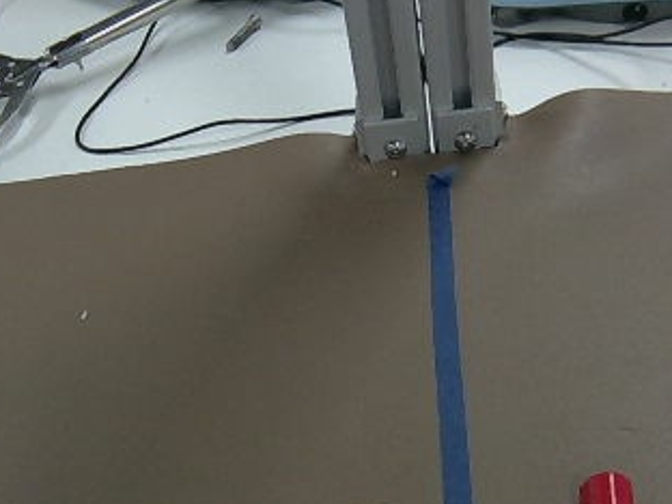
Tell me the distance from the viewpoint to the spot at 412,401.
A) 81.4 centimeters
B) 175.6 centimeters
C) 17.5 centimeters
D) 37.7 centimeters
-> D
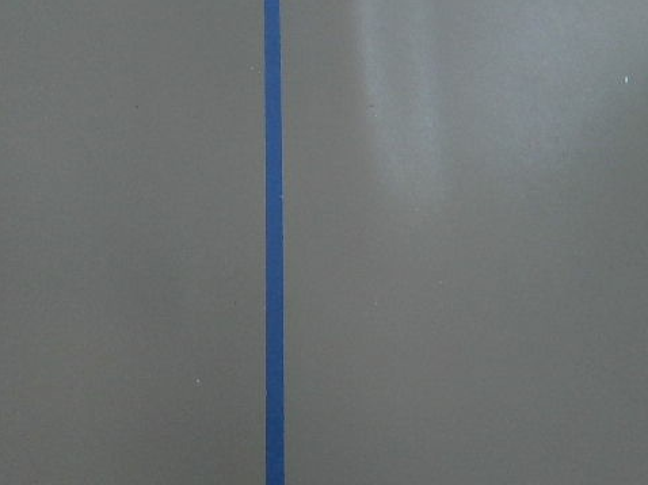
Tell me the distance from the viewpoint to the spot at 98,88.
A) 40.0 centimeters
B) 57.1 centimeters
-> A
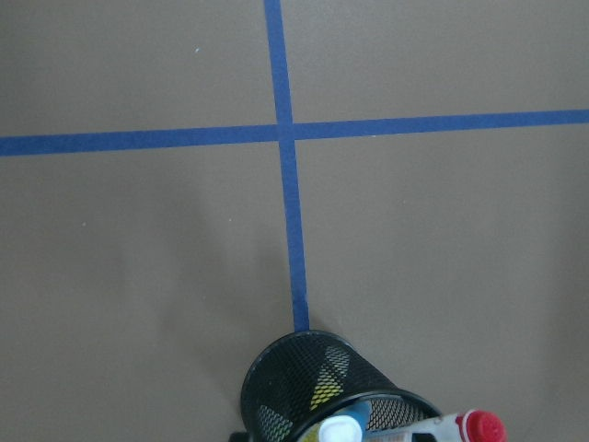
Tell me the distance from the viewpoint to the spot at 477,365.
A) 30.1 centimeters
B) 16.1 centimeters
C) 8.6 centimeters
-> A
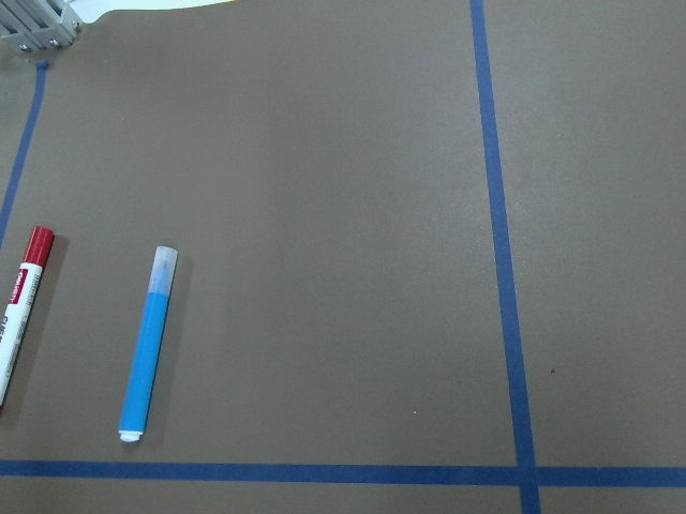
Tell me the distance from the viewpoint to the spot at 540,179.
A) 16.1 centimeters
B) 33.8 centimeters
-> B
